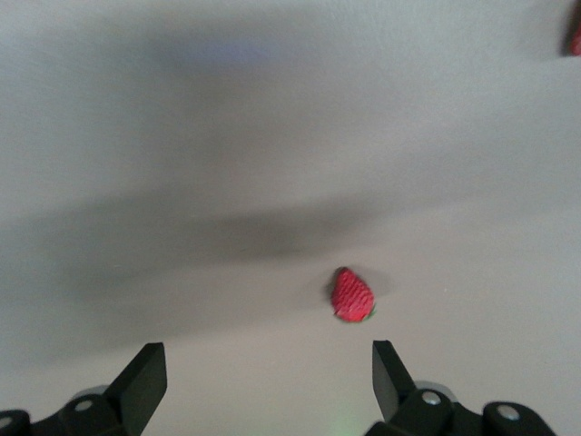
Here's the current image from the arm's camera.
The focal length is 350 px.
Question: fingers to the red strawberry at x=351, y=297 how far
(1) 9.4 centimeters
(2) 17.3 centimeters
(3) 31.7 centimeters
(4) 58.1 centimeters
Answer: 1

